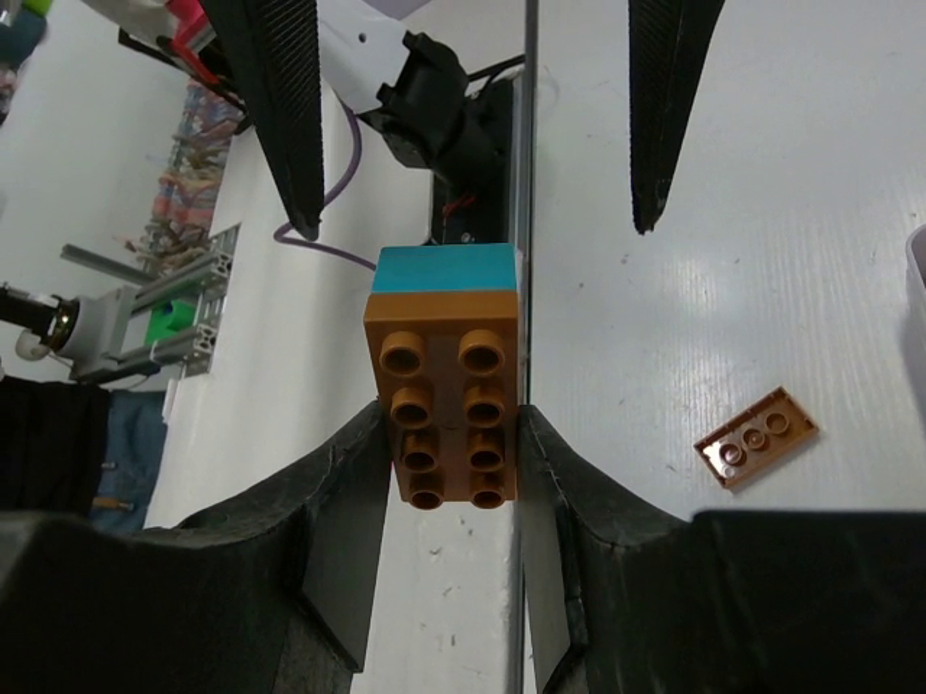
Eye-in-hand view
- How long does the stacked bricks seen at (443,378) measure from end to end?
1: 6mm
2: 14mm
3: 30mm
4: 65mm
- 4
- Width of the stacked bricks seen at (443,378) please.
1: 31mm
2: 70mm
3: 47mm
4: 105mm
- 1
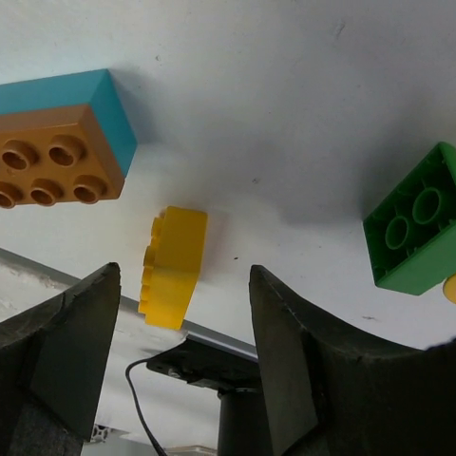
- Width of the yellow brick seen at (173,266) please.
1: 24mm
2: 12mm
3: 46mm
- 1
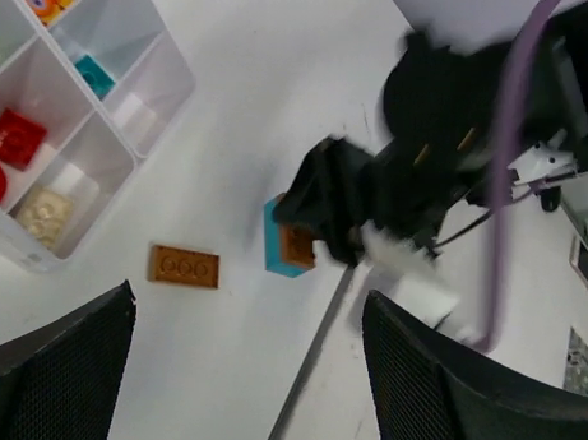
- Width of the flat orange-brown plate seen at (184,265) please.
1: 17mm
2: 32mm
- 2
